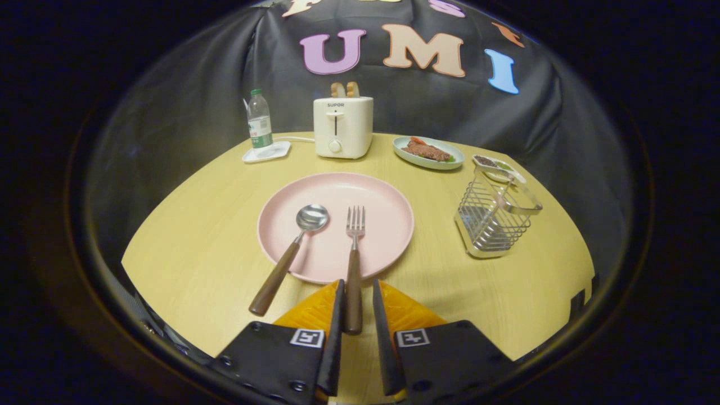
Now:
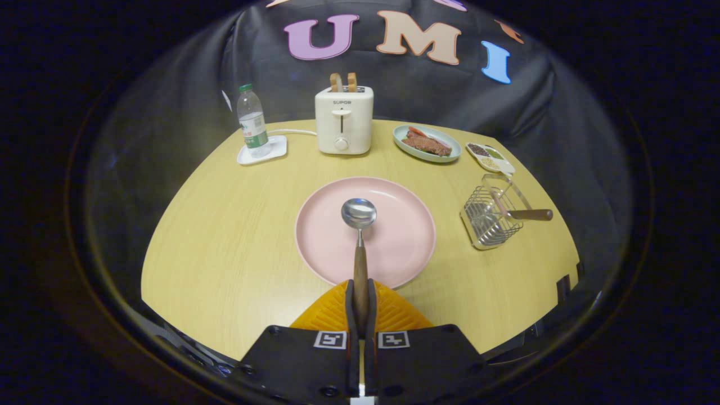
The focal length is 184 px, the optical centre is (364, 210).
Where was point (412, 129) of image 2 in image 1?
[414, 139]
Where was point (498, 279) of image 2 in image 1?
[497, 295]
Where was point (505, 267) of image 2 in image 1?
[508, 280]
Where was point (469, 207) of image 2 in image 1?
[464, 210]
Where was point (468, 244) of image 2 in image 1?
[462, 251]
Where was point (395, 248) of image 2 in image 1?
[364, 244]
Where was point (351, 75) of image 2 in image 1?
[350, 84]
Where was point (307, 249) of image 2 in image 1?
[269, 233]
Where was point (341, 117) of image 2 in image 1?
[334, 119]
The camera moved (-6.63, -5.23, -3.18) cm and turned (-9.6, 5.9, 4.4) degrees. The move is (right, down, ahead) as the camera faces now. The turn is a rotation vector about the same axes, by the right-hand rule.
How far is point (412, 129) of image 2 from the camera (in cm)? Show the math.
In image 1: (414, 139)
Lens distortion: too large to triangulate
Depth: about 49.9 cm
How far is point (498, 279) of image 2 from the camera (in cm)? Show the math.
In image 1: (497, 295)
Lens distortion: too large to triangulate
Depth: about 22.3 cm
